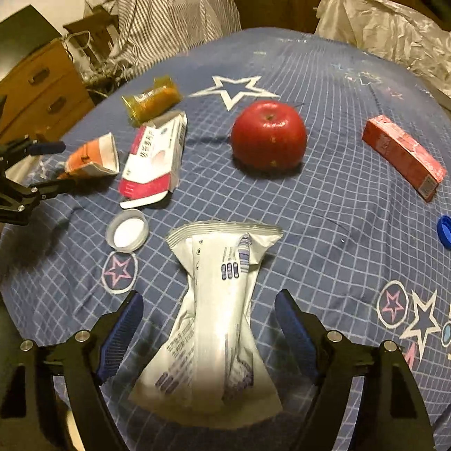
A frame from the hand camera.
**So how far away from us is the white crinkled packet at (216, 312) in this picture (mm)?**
around 121 mm

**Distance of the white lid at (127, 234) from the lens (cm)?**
around 19.8 cm

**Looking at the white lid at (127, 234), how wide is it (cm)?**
around 4.5 cm

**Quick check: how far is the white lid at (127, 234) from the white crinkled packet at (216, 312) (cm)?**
around 12.3 cm

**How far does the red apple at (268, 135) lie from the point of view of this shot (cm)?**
around 18.3 cm

